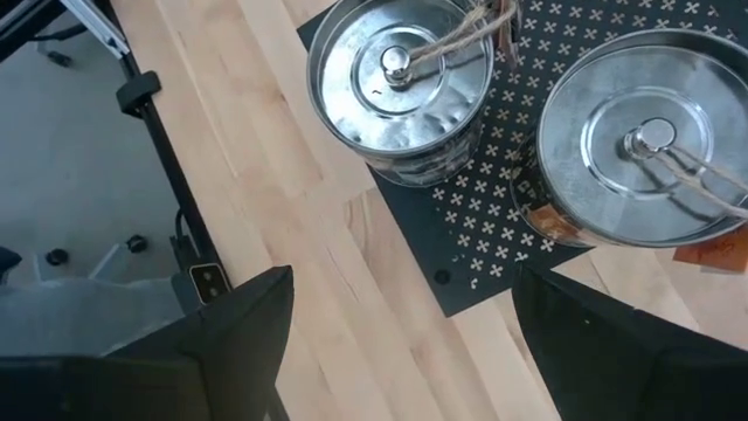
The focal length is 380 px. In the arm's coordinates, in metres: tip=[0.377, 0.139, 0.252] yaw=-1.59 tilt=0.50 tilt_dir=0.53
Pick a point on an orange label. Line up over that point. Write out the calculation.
Orange label: at (720, 253)
Where the gripper would land: (445, 256)
Gap right in the picture ≈ 0.103 m
Gap up in the picture ≈ 0.006 m
Picture right, in the arm's axes = (cos(yaw), sin(yaw)) = (cos(-1.59), sin(-1.59)) = (-0.019, -1.000)
Picture up, in the arm's axes = (-sin(yaw), cos(yaw)) = (1.000, -0.019)
Move = gap right · picture right + gap up · picture up = 0.103 · (-0.019, -1.000) + 0.006 · (1.000, -0.019) = (0.004, -0.103) m
Goal = tip + move = (0.377, 0.139) + (0.004, -0.103) = (0.381, 0.036) m
Distance to move = √(0.004² + (-0.103)²) = 0.103 m
Lined up before the move (within 0.02 m)? 0.103 ≥ 0.02, so no
